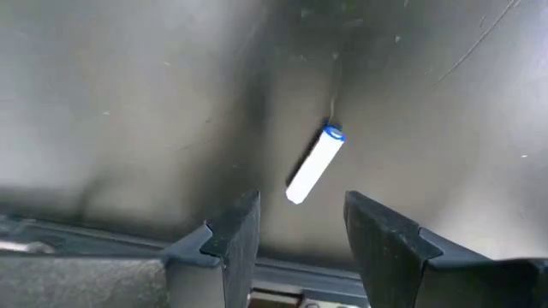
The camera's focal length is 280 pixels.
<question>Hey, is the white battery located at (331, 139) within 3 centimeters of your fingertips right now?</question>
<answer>no</answer>
